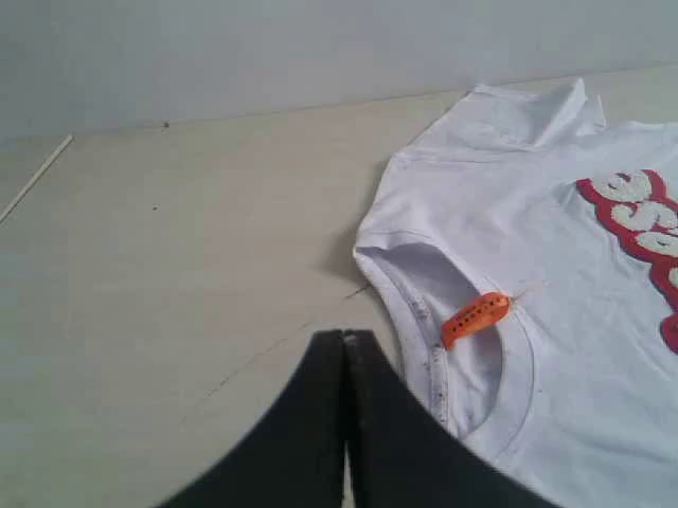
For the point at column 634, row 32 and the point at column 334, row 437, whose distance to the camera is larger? point at column 634, row 32
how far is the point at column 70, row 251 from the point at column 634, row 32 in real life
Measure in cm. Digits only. 66.5
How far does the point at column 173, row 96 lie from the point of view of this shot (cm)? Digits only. 65.0
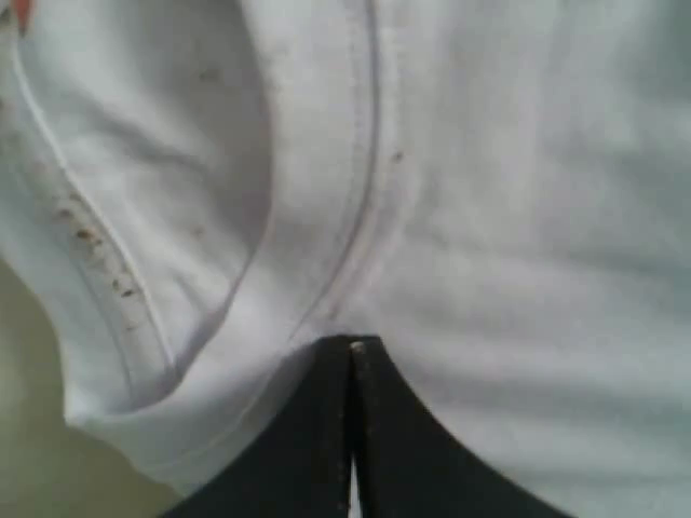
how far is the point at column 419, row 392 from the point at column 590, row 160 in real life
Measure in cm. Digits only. 6.0
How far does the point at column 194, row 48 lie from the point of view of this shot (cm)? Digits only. 10.1
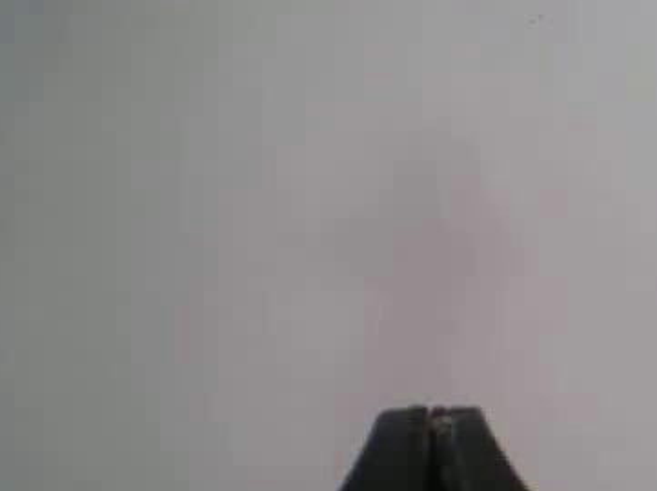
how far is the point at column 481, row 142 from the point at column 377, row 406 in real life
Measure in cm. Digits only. 22.2
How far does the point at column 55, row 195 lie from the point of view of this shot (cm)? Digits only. 57.8
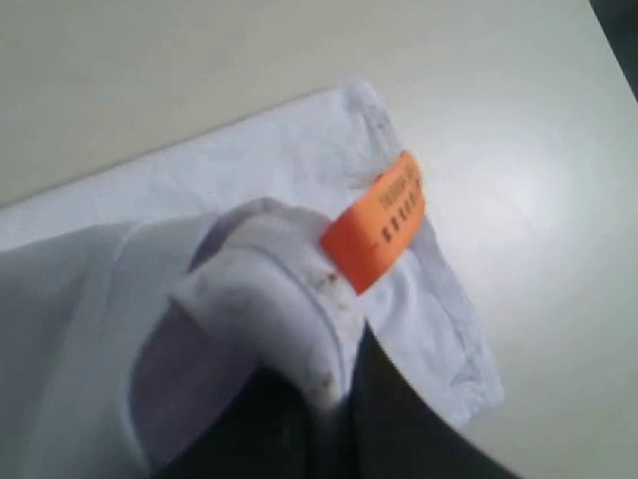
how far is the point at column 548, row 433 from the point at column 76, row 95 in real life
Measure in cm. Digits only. 40.6
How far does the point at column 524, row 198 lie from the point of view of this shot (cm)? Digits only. 51.2
